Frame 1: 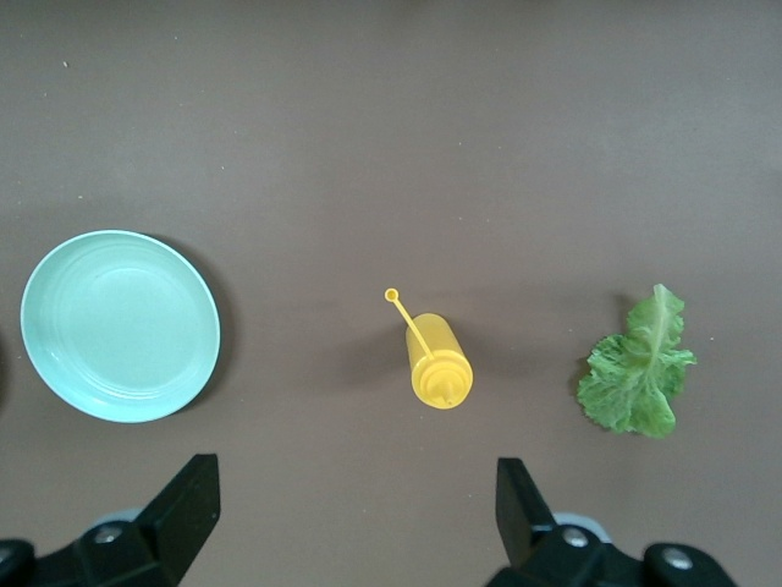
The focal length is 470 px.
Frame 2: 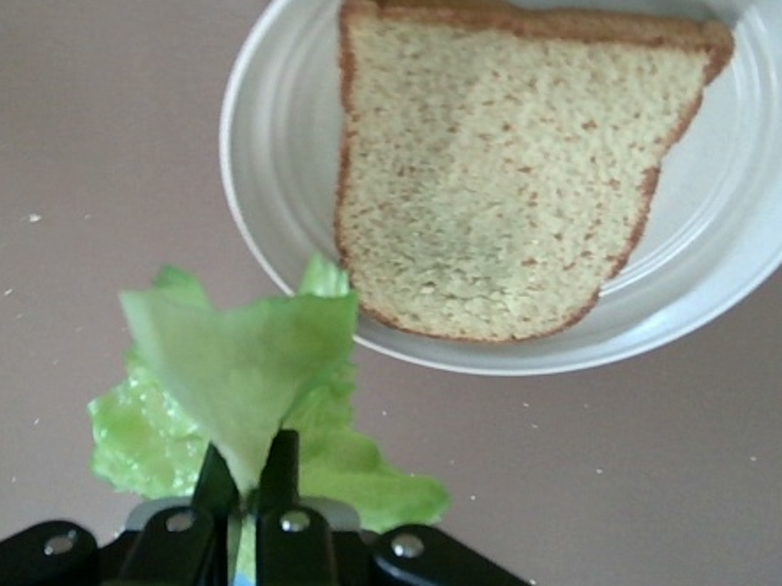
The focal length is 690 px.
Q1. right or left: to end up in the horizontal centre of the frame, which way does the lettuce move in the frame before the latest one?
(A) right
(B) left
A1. (B) left

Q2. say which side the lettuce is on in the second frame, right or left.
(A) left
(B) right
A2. (A) left

